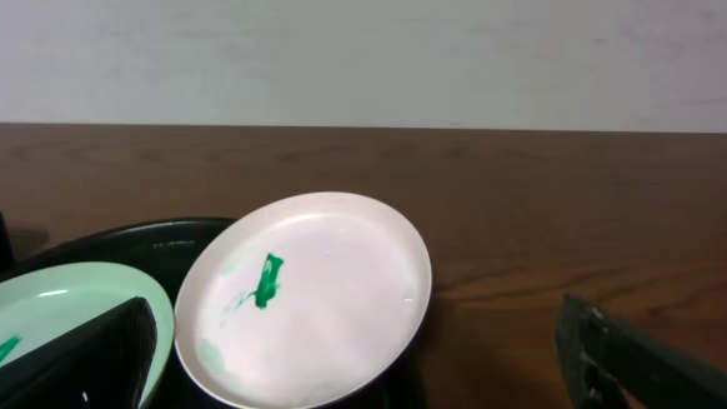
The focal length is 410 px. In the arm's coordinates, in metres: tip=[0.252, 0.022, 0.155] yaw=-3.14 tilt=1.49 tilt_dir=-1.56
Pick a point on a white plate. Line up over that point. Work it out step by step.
White plate: pixel (290, 354)
Going straight down, the gripper lands: below the picture
Error right in the picture ≈ -0.043 m
Error up in the picture ≈ 0.106 m
Picture right, in the arm's axes = (cos(yaw), sin(yaw)) = (cos(-3.14), sin(-3.14)) = (-1.000, -0.002)
Picture up, in the arm's axes = (-sin(yaw), cos(yaw)) = (0.002, -1.000)
Move = error right · picture right + error up · picture up = -0.043 · (-1.000, -0.002) + 0.106 · (0.002, -1.000) = (0.043, -0.106) m
New position = tip + move = (0.252, 0.022) + (0.043, -0.106) = (0.295, -0.084) m
Distance to move = √(0.043² + (-0.106)²) = 0.114 m
Lined up already (within 0.02 m)? 0.114 ≥ 0.02, so no
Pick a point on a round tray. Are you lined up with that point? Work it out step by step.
Round tray: pixel (156, 247)
Going straight down, the gripper lands: below the picture
Error right in the picture ≈ -0.179 m
Error up in the picture ≈ 0.221 m
Picture right, in the arm's axes = (cos(yaw), sin(yaw)) = (cos(-3.14), sin(-3.14)) = (-1.000, -0.002)
Picture up, in the arm's axes = (-sin(yaw), cos(yaw)) = (0.002, -1.000)
Move = error right · picture right + error up · picture up = -0.179 · (-1.000, -0.002) + 0.221 · (0.002, -1.000) = (0.179, -0.221) m
New position = tip + move = (0.252, 0.022) + (0.179, -0.221) = (0.431, -0.199) m
Distance to move = √(0.179² + (-0.221)²) = 0.284 m
Lined up (within 0.02 m)? 0.284 ≥ 0.02, so no
